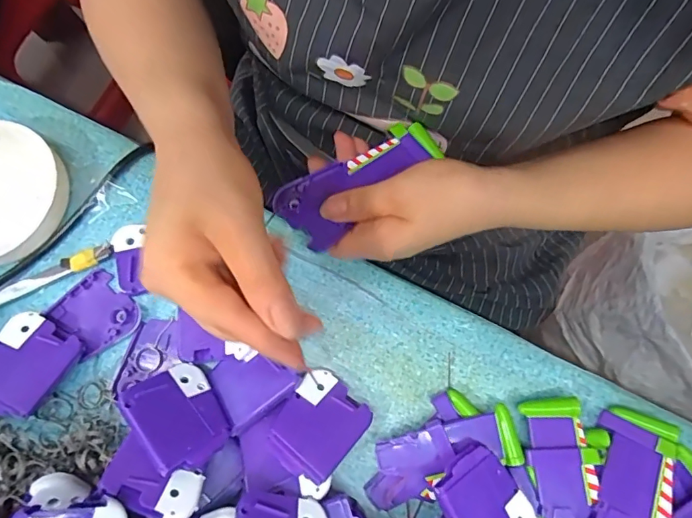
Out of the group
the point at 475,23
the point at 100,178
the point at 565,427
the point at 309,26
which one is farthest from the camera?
the point at 100,178

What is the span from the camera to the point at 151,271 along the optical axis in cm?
21.8

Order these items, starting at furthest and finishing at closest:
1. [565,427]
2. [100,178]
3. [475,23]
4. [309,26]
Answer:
[100,178], [565,427], [309,26], [475,23]

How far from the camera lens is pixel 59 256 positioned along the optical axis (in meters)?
0.340

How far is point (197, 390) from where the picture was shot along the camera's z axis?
29.9 cm

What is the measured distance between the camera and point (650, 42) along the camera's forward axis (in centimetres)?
23.4

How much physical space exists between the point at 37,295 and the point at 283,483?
0.222m

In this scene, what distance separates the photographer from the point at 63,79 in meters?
1.201

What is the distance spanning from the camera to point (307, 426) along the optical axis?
11.53 inches

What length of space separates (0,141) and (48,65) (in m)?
1.096

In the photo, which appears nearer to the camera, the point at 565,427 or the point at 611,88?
the point at 611,88

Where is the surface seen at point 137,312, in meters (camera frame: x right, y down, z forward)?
(-0.147, 0.038, 0.328)

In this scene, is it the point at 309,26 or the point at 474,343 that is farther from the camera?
the point at 474,343

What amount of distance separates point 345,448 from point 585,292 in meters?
0.618

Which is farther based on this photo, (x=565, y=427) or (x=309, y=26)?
(x=565, y=427)

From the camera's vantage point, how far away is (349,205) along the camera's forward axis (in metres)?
0.303

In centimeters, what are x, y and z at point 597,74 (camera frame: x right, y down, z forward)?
(13.7, -10.0, 25.2)

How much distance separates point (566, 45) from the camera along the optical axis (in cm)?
24.3

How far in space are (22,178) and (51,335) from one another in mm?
115

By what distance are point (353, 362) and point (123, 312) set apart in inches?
6.58

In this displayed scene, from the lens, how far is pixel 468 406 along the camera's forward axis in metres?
0.309

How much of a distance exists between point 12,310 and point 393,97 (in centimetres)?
30.7

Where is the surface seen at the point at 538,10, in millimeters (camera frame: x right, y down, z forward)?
(96, -124, 231)
